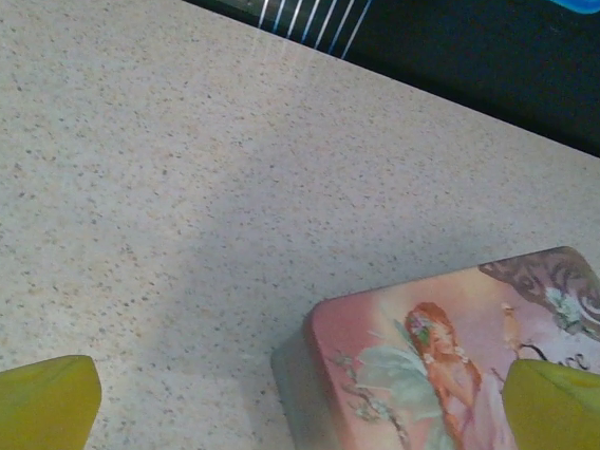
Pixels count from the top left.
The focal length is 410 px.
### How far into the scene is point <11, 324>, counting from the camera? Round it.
~10 inches

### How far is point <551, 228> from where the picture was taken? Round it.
~18 inches

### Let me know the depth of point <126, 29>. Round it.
~16 inches

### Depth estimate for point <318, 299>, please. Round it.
~13 inches

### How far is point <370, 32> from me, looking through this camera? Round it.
~20 inches

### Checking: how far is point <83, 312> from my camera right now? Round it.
~10 inches

